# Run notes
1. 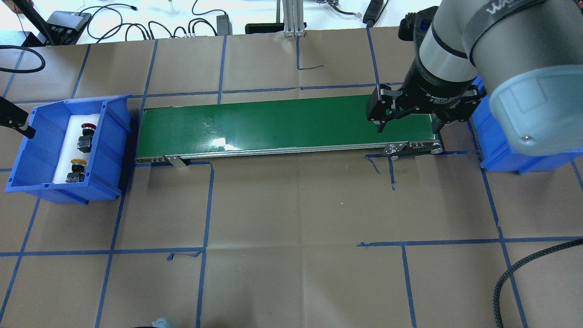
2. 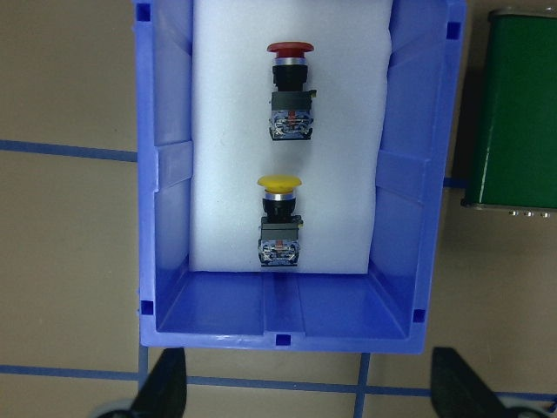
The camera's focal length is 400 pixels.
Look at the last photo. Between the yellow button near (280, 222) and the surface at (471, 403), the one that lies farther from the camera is the yellow button near (280, 222).
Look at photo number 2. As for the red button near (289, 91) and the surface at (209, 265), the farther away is the surface at (209, 265).
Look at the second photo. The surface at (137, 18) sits 24.3cm from the camera.
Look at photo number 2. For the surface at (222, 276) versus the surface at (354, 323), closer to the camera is the surface at (354, 323).
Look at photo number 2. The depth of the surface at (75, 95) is 37.8cm.
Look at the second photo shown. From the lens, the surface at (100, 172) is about 39.3cm away.
